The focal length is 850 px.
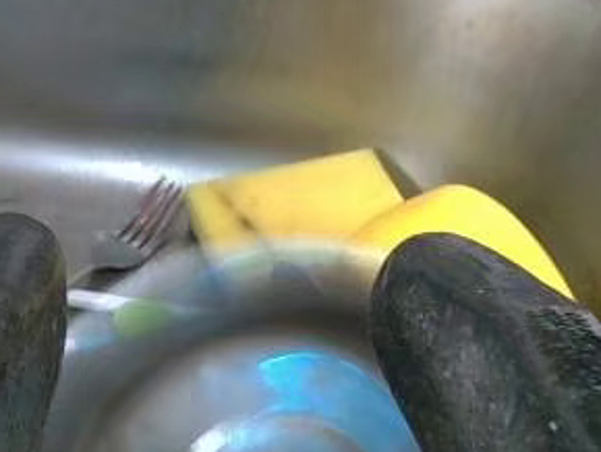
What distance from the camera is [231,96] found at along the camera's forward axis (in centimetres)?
38.5

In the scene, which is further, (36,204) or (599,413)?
(36,204)

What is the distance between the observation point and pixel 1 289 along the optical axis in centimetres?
7.6

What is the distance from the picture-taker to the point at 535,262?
0.848ft

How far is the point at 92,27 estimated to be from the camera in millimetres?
357

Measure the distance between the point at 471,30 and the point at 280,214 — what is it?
110mm

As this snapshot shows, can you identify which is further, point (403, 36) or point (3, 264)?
point (403, 36)

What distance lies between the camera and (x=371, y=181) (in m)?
0.390

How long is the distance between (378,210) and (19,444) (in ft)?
1.026

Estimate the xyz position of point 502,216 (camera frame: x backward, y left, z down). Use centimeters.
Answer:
(-26.8, -6.0, -0.3)

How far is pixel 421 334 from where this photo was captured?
0.092 m

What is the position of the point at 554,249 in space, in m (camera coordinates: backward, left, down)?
(-0.325, -0.091, 0.008)

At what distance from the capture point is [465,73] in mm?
368

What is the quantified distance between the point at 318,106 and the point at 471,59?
71 mm

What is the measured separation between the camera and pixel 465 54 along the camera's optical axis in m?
0.364

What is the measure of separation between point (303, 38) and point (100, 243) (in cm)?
13.1

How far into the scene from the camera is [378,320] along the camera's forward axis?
0.105 meters

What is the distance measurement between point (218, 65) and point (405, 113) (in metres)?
0.088

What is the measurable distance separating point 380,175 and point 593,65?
10.9cm

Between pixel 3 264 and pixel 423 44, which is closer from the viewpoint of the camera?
pixel 3 264

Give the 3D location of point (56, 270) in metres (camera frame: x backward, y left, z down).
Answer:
(-0.091, 0.028, 0.005)
